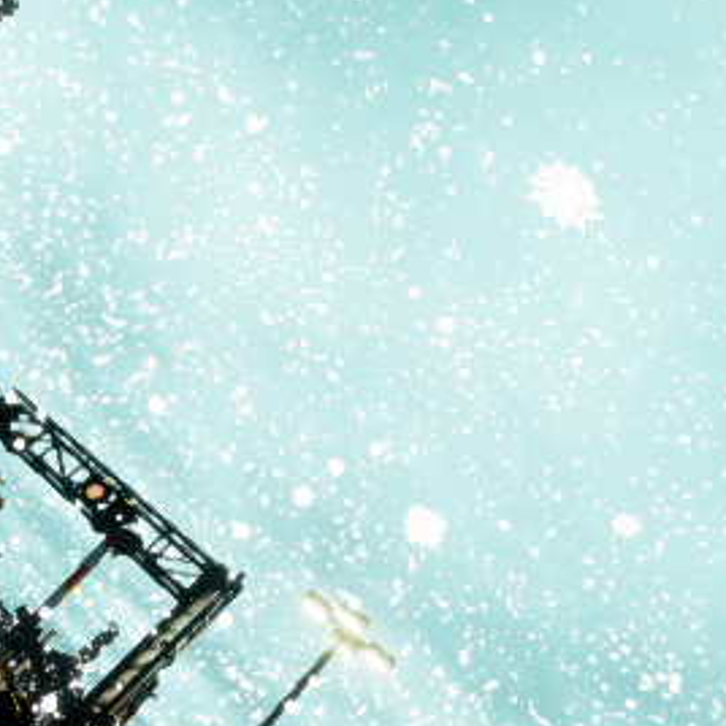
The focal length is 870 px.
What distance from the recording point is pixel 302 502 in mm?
6438

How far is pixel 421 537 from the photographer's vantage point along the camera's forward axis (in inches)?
114

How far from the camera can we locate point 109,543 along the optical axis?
17.9m

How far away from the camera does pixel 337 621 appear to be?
1937cm
